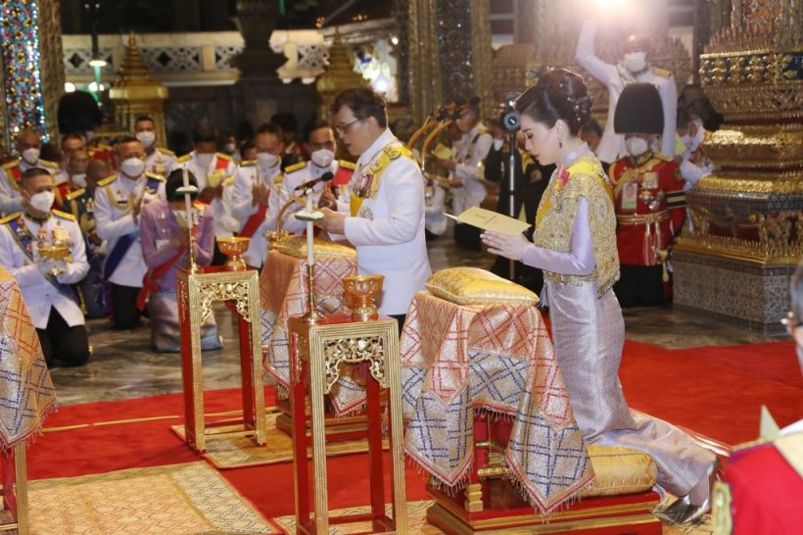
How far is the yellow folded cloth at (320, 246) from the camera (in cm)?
618.0
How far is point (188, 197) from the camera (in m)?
6.13
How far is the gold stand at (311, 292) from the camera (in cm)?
426.2
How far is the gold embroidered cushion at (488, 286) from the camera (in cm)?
421.9
